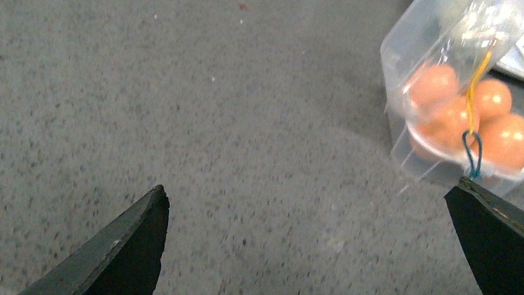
1. Camera view: the egg at (508,139) left or right of the gripper?
Pretty sure it's right.
2. What is the depth gap between the gripper fingertips and the egg at (508,139), along the approach direction only?
Still 116 mm.
